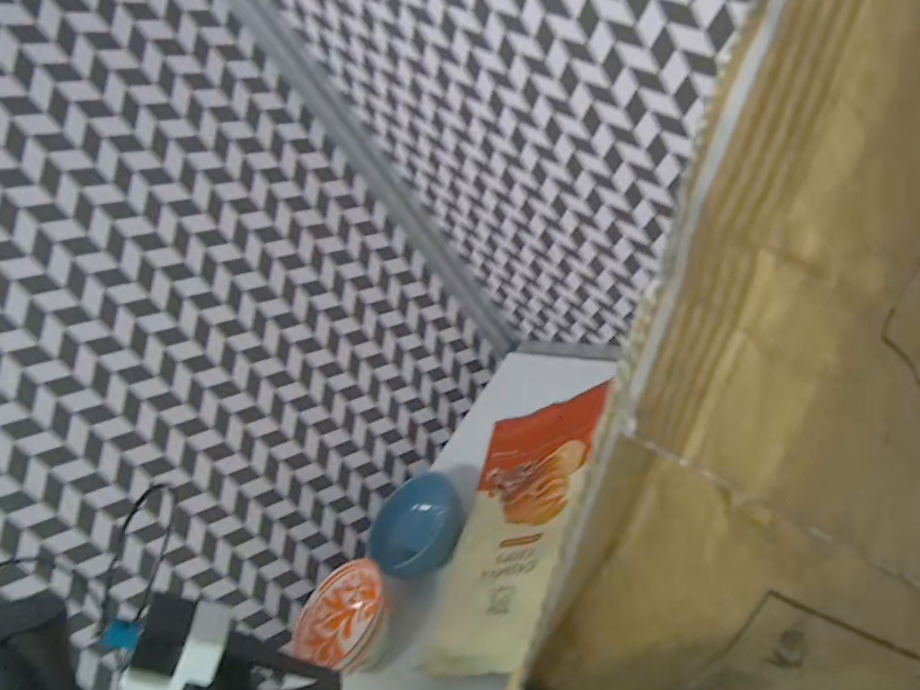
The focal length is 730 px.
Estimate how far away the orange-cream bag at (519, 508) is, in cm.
70.9
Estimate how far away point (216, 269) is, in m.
0.812
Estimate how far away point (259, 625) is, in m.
0.849
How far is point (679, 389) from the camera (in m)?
0.086
